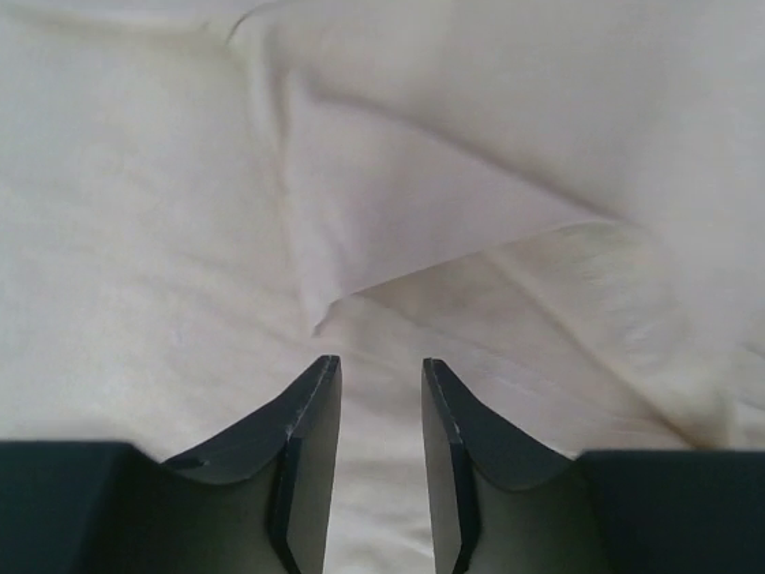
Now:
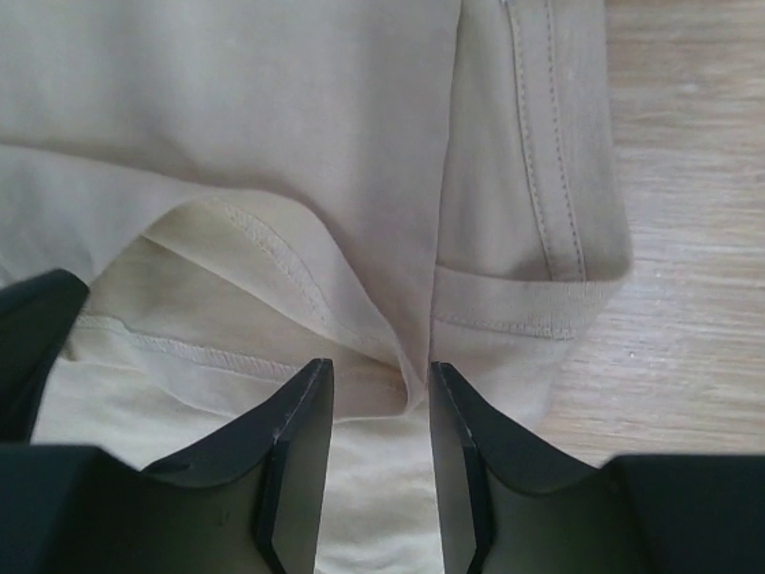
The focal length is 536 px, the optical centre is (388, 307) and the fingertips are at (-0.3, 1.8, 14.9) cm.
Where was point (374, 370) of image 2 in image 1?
[657, 427]
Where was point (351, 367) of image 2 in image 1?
[635, 418]
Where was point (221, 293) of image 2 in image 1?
[524, 312]
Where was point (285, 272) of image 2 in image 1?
[608, 309]
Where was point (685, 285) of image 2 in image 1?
out of view
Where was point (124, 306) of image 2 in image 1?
[416, 301]
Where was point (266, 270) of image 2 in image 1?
[586, 308]
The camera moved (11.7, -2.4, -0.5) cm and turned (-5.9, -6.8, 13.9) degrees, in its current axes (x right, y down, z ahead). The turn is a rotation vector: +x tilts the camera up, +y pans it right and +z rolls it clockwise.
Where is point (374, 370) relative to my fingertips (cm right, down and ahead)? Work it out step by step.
Same point in image 1: (657, 427)
Lens distortion: small
Corrected for the turn = (657, 427) rotated by (5.9, 6.8, -13.9) degrees = (754, 297)
Parallax in x = 754 - 374 = 380 px
Pixels from centre = 754 - 388 = 366 px
Depth = (focal length * move right - pixels from centre * move ahead) / parallax = (536 * 11.7 - 366 * (-0.5)) / 380 = (6271.2 - (-183)) / 380 = 6454.2 / 380 = 17.0 cm
Right of the camera = (x - centre x) * depth / focal length = (374 - 388) * 17.0 / 536 = -0.4 cm
Down from the camera = (y - centre y) * depth / focal length = (370 - 307) * 17.0 / 536 = 2.0 cm
From the fingertips = (right, down, depth) - fingertips = (-0.4, 2.0, 17.0) - (-0.3, 1.8, 14.9) = (-0.1, 0.2, 2.1) cm
Between the fingers? maybe
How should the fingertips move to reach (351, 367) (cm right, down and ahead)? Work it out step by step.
Same point in image 1: (635, 418)
Lens distortion: small
Corrected for the turn = (635, 418) rotated by (5.9, 6.8, -13.9) degrees = (728, 294)
Parallax in x = 728 - 351 = 377 px
Pixels from centre = 728 - 388 = 340 px
Depth = (focal length * move right - pixels from centre * move ahead) / parallax = (536 * 11.7 - 340 * (-0.5)) / 377 = (6271.2 - (-170)) / 377 = 6441.2 / 377 = 17.1 cm
Right of the camera = (x - centre x) * depth / focal length = (351 - 388) * 17.1 / 536 = -1.2 cm
Down from the camera = (y - centre y) * depth / focal length = (367 - 307) * 17.1 / 536 = 1.9 cm
From the fingertips = (right, down, depth) - fingertips = (-1.2, 1.9, 17.1) - (-0.3, 1.8, 14.9) = (-0.9, 0.1, 2.2) cm
Between the fingers? maybe
